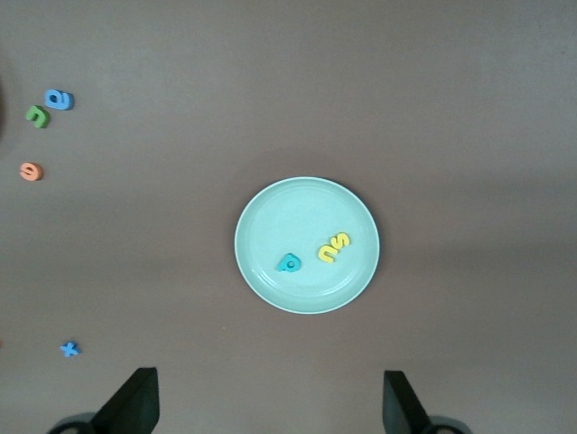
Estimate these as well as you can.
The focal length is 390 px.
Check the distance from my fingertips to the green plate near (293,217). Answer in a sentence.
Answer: That's about 0.387 m.
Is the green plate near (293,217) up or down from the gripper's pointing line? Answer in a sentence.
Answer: Shift up.
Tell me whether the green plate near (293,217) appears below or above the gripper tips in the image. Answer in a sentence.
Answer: The green plate near (293,217) appears above the gripper tips in the image.
